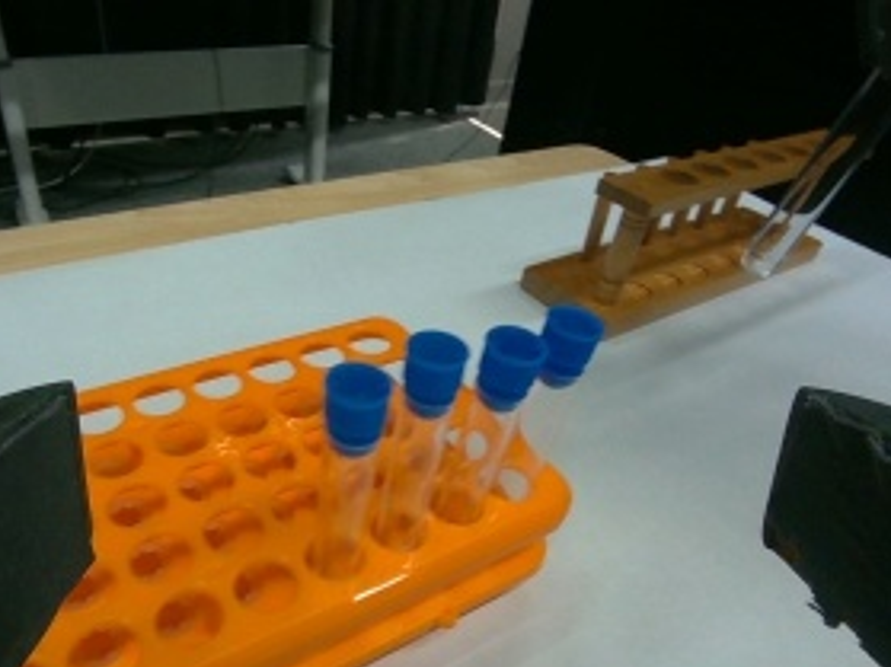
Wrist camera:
Tell me how wide the blue cap at pixel x=439, y=352 is. Use cm. Leave out the unit.

1.5

What depth does the camera see the blue cap at pixel x=439, y=352 at in cm? Leave out the unit.

17.6

What is the distance between the blue cap at pixel x=439, y=352 and the orange rack at pixel x=202, y=630, measured point to point in cm? Leave out the unit.

9.8

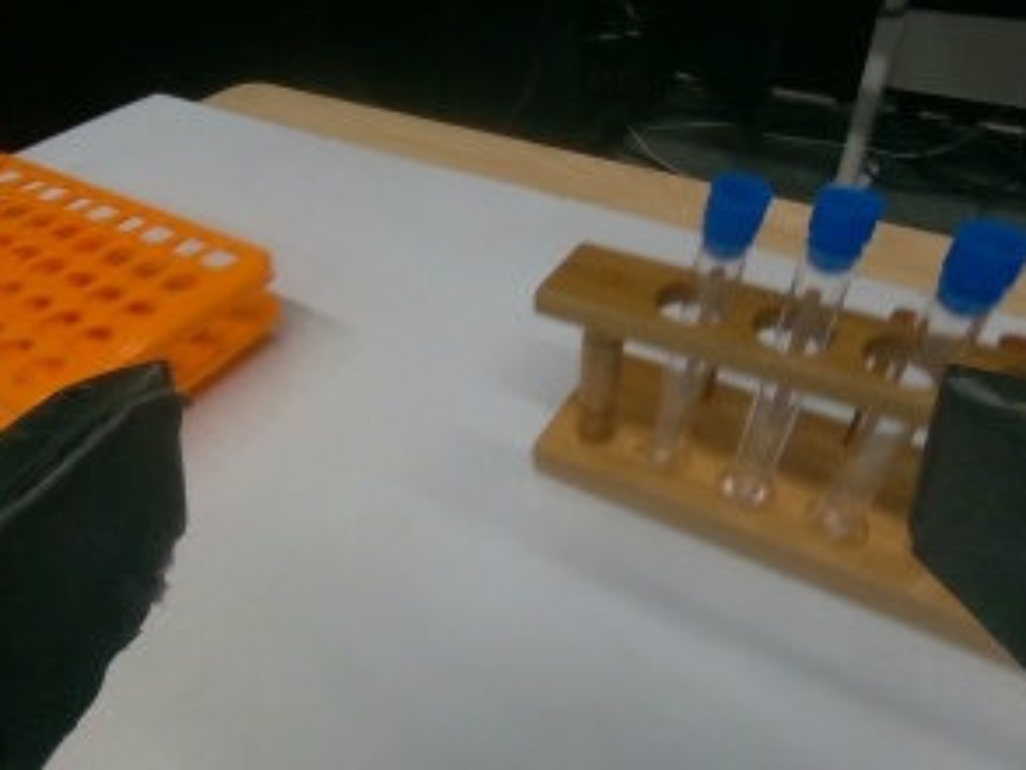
What depth does the camera see the wooden test-tube rack at pixel x=611, y=288 at in cm? Leave out the unit.

23.8

What is the distance between the wooden test-tube rack at pixel x=611, y=288 and the blue cap at pixel x=992, y=246, measured point to point in cm? Leave out the unit.

10.0

